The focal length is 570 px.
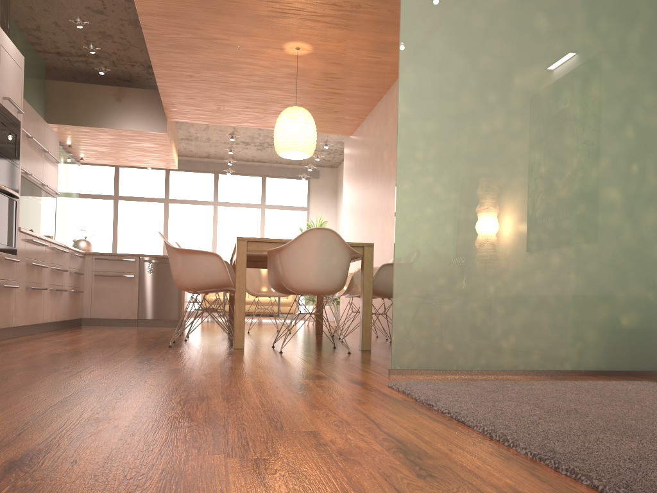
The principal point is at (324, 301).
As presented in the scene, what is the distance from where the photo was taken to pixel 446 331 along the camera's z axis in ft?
9.38

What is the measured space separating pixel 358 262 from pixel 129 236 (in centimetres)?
628

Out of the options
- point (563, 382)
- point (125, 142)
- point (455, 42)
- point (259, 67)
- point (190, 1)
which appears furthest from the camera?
point (125, 142)

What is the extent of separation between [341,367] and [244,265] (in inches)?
53.9

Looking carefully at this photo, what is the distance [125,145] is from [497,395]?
7.76m

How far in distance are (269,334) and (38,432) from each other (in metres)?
4.63

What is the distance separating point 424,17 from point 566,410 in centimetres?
206

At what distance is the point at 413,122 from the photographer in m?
2.82

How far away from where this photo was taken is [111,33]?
654cm

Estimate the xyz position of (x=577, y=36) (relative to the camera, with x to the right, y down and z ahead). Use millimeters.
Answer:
(1341, -1402, 2995)

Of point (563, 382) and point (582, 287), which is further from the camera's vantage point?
point (582, 287)

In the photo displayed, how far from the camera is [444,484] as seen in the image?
1.09 meters

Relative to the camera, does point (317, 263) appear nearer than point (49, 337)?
Yes

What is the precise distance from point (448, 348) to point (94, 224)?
34.6ft

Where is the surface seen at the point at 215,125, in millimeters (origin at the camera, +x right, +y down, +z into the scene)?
(-1883, -3058, 9842)

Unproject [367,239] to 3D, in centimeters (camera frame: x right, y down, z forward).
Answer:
(54, -78, 717)

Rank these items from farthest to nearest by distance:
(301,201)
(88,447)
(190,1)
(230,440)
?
1. (301,201)
2. (190,1)
3. (230,440)
4. (88,447)

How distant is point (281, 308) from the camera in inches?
417

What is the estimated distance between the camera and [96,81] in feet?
26.2

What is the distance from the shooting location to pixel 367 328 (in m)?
4.27

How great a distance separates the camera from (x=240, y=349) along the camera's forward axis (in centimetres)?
406

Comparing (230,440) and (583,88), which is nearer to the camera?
(230,440)

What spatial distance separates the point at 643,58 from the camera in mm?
3069
